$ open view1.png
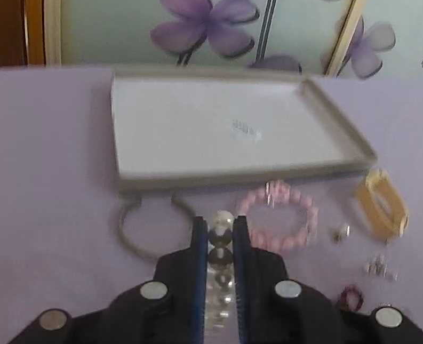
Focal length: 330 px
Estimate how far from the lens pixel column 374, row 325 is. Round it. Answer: 0.06 m
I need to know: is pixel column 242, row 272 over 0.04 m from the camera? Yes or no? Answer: yes
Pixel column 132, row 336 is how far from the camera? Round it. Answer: 0.06 m
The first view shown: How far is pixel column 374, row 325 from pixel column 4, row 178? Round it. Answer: 0.34 m
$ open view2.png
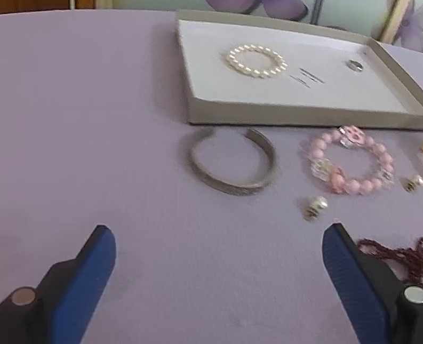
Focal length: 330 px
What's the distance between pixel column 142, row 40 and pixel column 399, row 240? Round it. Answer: 0.36 m
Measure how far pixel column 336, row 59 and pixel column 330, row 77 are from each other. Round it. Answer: 0.06 m
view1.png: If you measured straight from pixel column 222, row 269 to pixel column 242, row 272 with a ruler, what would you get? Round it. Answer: 0.03 m
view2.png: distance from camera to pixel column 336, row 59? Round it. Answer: 0.43 m
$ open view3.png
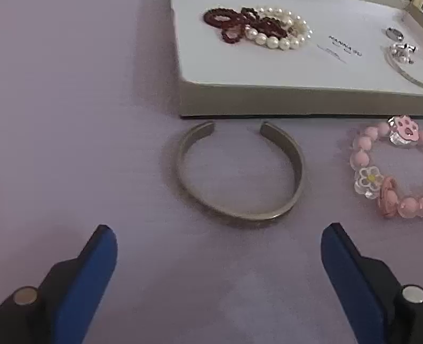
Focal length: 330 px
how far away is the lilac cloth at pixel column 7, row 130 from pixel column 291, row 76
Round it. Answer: 0.21 m
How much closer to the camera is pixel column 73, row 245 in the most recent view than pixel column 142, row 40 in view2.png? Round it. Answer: 0.23 m
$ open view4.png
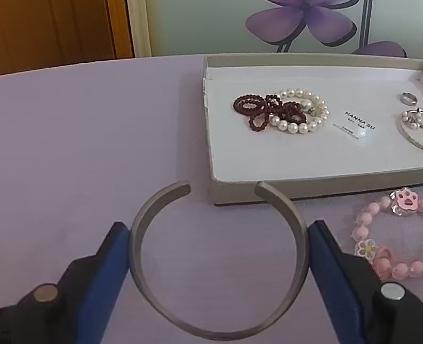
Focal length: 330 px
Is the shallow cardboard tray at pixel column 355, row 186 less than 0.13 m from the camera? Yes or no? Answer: no
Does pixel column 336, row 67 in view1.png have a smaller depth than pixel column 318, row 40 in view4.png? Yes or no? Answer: no
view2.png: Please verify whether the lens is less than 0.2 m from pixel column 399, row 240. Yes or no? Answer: no
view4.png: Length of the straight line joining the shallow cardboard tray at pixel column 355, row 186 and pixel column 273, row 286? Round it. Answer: 0.11 m
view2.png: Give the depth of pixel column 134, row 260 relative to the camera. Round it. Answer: 0.20 m
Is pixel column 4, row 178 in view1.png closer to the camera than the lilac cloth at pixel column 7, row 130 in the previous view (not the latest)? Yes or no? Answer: no
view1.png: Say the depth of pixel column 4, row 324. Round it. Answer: 0.20 m
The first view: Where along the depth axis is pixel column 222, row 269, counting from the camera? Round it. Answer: 0.13 m
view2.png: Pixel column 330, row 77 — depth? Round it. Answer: 0.39 m
